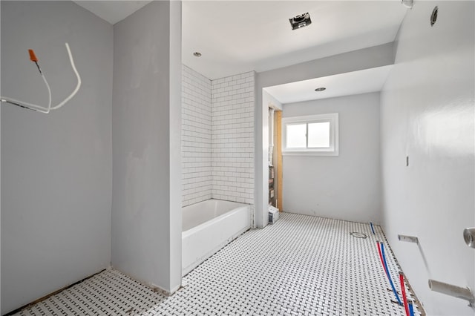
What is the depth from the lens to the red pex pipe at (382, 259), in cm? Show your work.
Opposite edges: (377, 241), (385, 274)
Actual size parallel to the image plane ~ 37.5 cm
Size in pixels = sqrt((385 - 377)**2 + (274 - 241)**2) = 34 px
Focal length ~ 200 px
Distance from the camera = focal length * actual size / size in pixels = 200 * 37.5 / 34 = 220.6 cm
